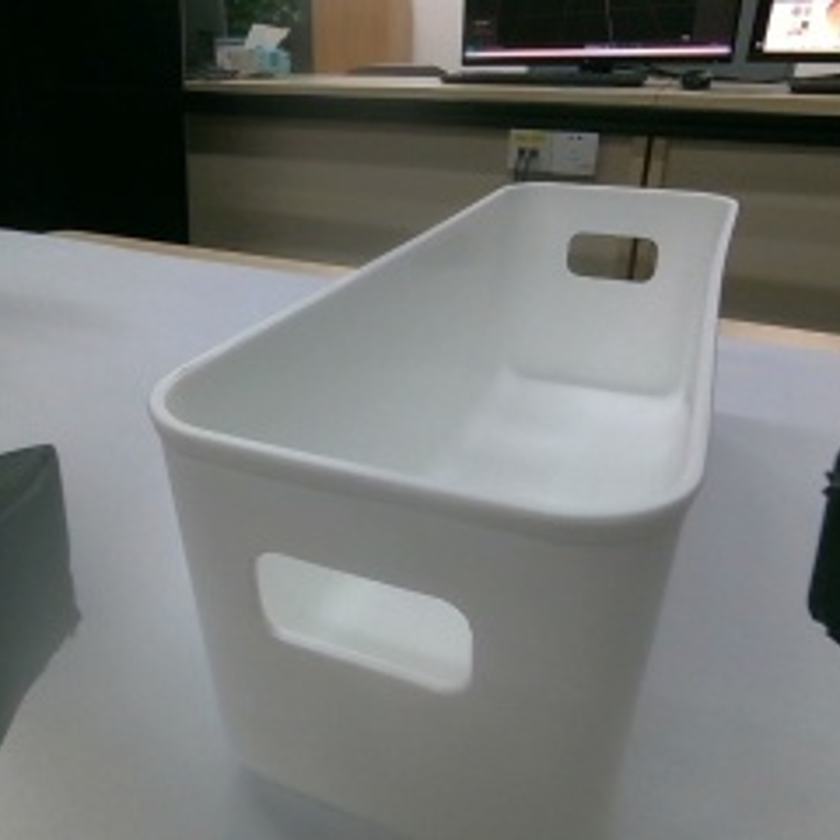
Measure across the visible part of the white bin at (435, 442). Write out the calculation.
Real size: about 8.6 cm
Edge pixels: (168, 470), (675, 529)
Size in pixels = sqrt((675 - 168)^2 + (529 - 470)^2) = 510 px
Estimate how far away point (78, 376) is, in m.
0.394
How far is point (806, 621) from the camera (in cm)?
23.8
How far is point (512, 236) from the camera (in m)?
0.348
